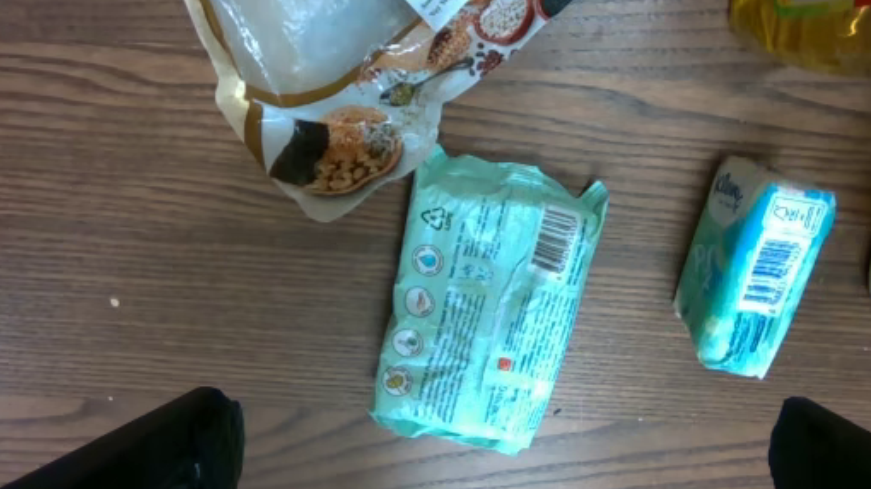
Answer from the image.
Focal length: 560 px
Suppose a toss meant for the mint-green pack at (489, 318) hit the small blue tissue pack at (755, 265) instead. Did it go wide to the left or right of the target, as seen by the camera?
right
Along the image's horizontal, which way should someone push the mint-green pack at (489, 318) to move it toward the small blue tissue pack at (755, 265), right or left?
right
